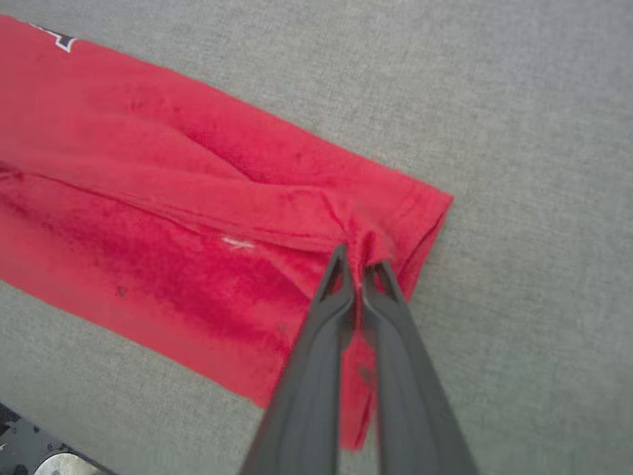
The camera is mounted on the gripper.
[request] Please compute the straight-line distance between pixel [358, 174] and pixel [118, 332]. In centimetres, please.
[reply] 14.7 centimetres.
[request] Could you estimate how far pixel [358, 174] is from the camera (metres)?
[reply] 0.158 metres.
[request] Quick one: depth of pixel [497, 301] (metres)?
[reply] 0.137 metres.
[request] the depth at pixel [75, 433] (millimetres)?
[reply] 182 millimetres.
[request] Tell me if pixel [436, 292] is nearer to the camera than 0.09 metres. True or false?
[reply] False.
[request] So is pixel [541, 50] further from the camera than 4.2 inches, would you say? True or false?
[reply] True.
